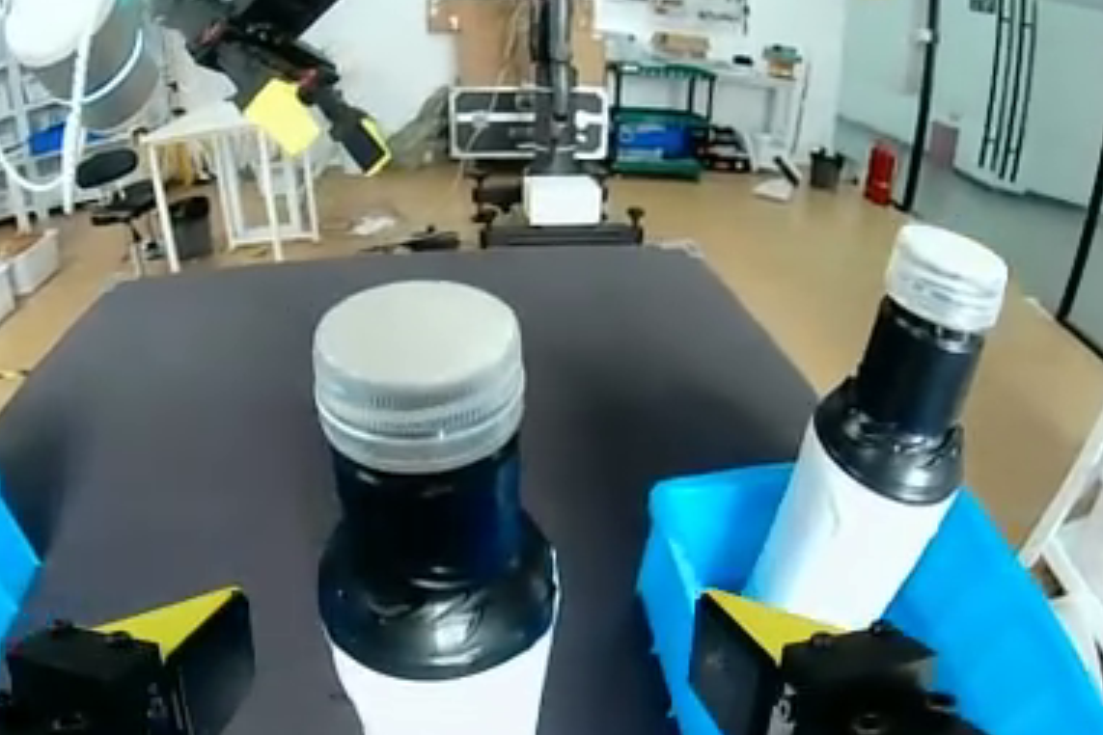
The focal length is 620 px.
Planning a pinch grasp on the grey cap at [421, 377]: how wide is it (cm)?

3.7 cm.

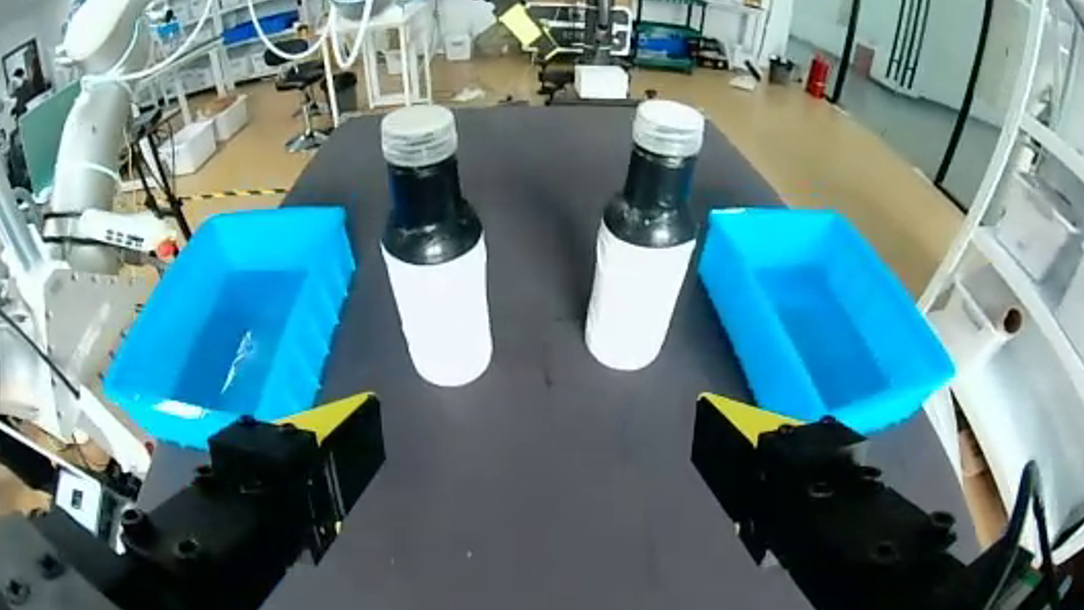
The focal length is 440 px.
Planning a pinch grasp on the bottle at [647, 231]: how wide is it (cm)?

5.8 cm.

